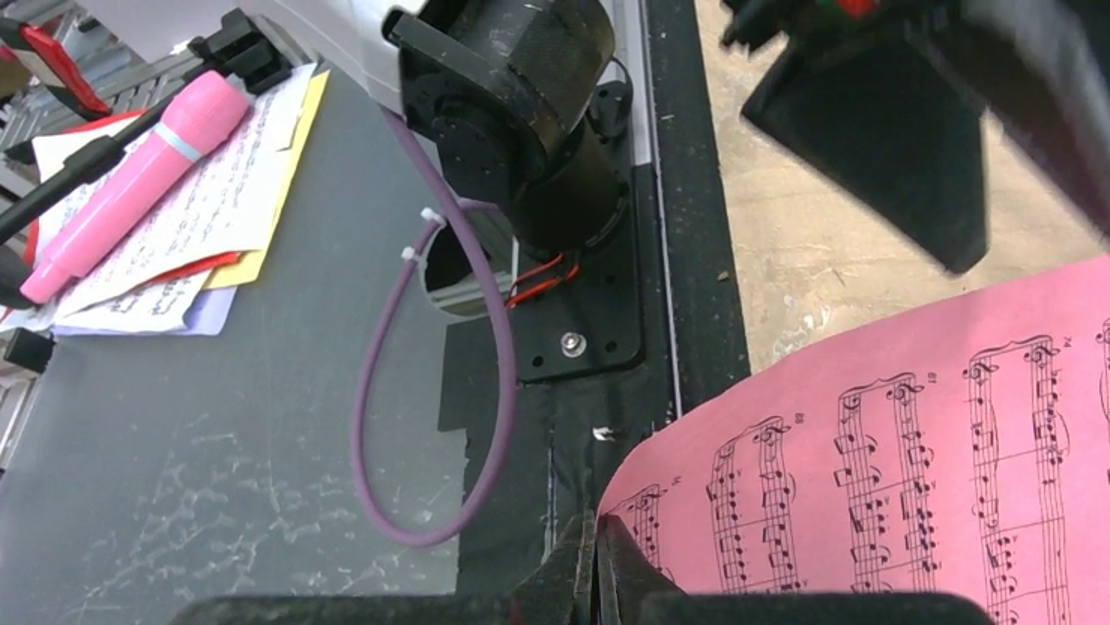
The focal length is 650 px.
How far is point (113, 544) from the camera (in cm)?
40.4
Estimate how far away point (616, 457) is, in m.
0.309
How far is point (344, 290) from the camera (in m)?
0.424
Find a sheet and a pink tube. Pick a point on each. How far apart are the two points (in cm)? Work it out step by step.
Sheet: at (977, 451), depth ≈ 19.6 cm
Pink tube: at (203, 116), depth ≈ 53.1 cm
Offset across the image ≈ 50.1 cm
Depth offset = 53.1 − 19.6 = 33.5 cm
Total distance = √(offset across the image² + depth offset²) = √(50.1² + 33.5²) = 60.3 cm
